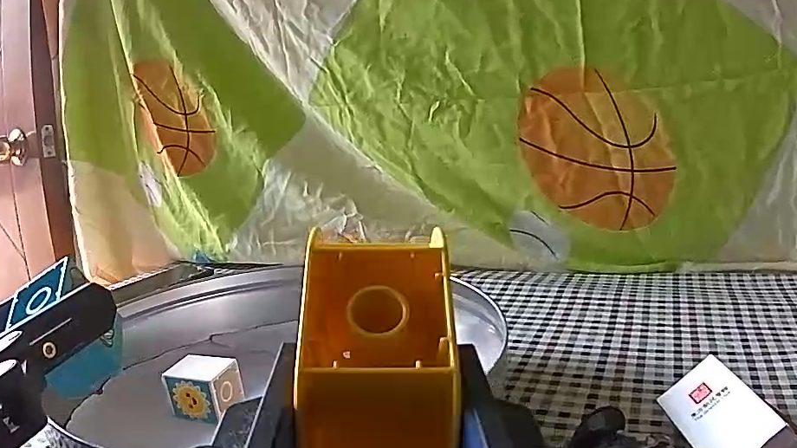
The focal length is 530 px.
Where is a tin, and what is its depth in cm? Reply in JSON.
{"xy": [480, 318], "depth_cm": 29.9}
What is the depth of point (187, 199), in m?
0.659
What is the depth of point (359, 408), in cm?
9.6
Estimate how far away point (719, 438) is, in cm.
19.0
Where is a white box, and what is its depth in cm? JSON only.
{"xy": [722, 418], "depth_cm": 19.7}
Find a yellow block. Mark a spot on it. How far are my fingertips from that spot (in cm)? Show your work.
Where the fingertips would meet: at (378, 368), depth ≈ 12.9 cm
Yellow block: at (376, 405), depth ≈ 9.6 cm
Ahead = object depth − fingertip depth = 9.6 − 12.9 = -3.3 cm
Right of the fingertips ≈ -0.1 cm
Down from the fingertips ≈ -0.2 cm
Straight-line distance = √(ahead² + right² + down²) = √((-3.3)² + (-0.1)² + (-0.2)²) = 3.3 cm
